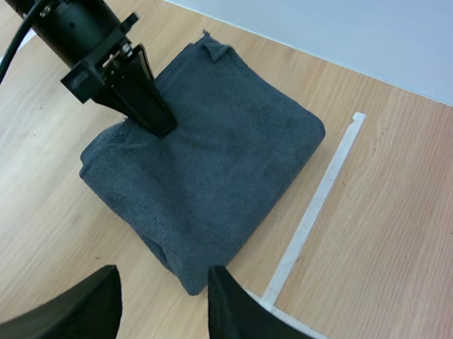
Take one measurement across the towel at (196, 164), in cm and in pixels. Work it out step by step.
Actual size: about 19.3 cm
Opposite edges: (134, 229), (271, 87)
Size in the image = sqrt((271 - 134)^2 + (229 - 87)^2) = 197 px
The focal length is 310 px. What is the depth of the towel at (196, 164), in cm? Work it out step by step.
Distance = focal length * actual size / size in the image = 310 * 19.3 / 197 = 30.4 cm
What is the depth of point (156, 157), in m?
0.282
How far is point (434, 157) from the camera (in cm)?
32.6
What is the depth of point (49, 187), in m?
0.338
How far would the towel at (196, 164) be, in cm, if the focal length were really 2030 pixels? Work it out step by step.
Distance = focal length * actual size / size in the image = 2030 * 19.3 / 197 = 198.9 cm
